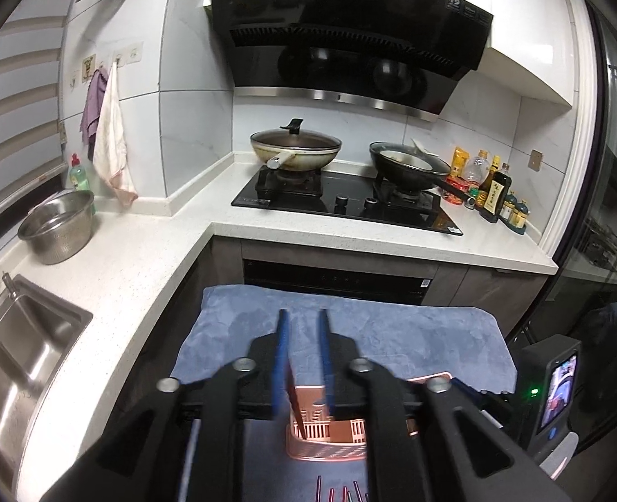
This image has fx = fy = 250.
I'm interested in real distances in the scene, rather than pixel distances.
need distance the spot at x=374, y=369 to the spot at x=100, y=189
Roughly 91.5 cm.
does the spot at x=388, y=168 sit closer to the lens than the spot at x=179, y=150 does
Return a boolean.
False
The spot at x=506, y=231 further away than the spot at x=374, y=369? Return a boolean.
True
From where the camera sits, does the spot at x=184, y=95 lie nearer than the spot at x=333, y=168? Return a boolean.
True
